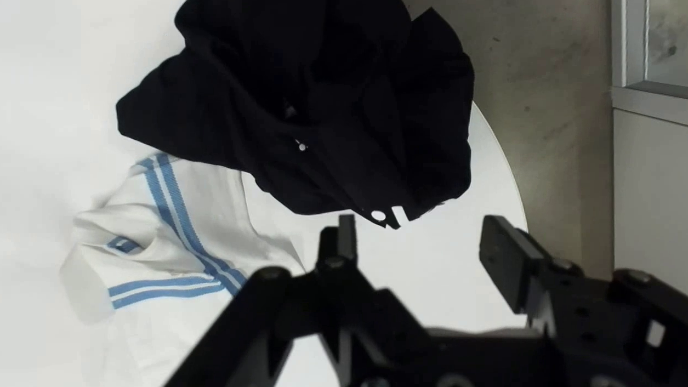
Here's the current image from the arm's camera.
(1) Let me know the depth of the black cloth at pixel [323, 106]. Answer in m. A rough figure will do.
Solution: roughly 0.30 metres
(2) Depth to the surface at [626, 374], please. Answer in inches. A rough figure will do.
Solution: roughly 3 inches
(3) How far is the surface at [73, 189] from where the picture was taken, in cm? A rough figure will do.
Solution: roughly 41 centimetres
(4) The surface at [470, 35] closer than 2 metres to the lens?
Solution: yes
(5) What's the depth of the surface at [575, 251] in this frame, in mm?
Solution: roughly 1325 millimetres
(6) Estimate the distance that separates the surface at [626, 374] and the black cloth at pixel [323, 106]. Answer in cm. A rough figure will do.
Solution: roughly 26 centimetres
